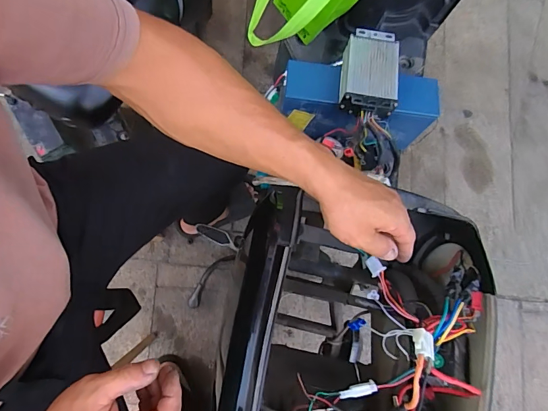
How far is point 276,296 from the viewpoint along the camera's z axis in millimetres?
396

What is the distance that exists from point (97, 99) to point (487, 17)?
3.902 ft

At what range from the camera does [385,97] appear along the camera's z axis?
0.62 meters

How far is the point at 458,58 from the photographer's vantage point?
120.0cm

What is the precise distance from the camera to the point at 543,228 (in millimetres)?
1139

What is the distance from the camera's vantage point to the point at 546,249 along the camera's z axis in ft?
3.71

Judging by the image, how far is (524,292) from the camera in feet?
3.62

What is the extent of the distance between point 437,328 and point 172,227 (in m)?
0.75

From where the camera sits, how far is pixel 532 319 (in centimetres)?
110.0

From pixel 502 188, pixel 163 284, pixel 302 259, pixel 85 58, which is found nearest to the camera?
pixel 85 58

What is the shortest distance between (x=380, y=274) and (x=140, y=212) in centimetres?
31.3

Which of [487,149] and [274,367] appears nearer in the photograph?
[274,367]

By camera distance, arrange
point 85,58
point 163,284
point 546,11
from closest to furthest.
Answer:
1. point 85,58
2. point 163,284
3. point 546,11

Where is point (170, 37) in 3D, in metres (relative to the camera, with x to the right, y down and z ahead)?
(-0.084, -0.137, 0.310)

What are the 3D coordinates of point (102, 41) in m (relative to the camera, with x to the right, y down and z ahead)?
(-0.119, -0.114, 0.261)

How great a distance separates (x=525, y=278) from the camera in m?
1.11

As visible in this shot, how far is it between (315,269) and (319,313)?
264 millimetres

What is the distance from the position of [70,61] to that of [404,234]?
1.064ft

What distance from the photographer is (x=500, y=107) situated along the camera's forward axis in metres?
1.18

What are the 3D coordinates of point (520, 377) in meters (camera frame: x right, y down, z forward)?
(0.645, 0.454, 1.079)

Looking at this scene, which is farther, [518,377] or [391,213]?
[518,377]

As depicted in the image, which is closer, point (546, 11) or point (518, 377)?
point (518, 377)

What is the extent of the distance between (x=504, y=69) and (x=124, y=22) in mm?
1256
